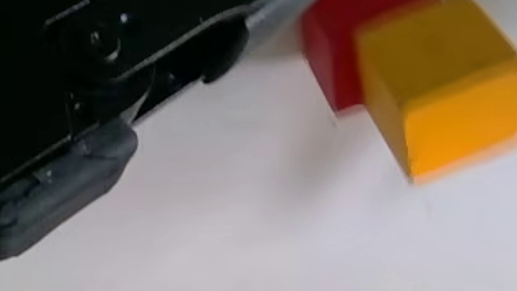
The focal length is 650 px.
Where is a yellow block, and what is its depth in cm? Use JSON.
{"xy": [443, 75], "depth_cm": 23.9}
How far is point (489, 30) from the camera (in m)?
0.243
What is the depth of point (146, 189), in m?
0.393
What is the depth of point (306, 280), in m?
0.498
